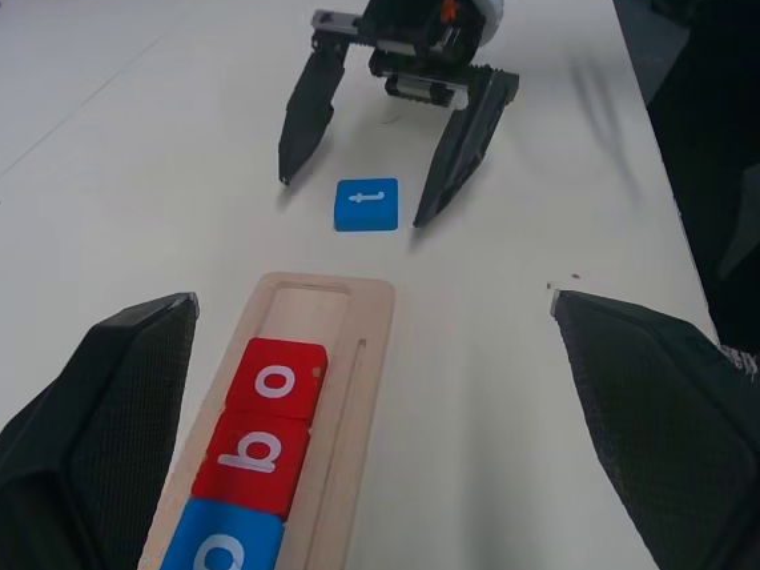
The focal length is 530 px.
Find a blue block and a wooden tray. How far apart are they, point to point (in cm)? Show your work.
Blue block: at (220, 538), depth ≈ 14.9 cm
Wooden tray: at (341, 313), depth ≈ 21.3 cm
Gap across the image ≈ 6.8 cm
Depth gap = 21.3 - 14.9 = 6.4 cm
Total distance = √(gap across the image² + depth gap²) = √(6.8² + 6.4²) = 9.3 cm
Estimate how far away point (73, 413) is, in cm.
6.3
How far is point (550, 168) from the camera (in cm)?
26.9
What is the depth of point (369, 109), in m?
0.33
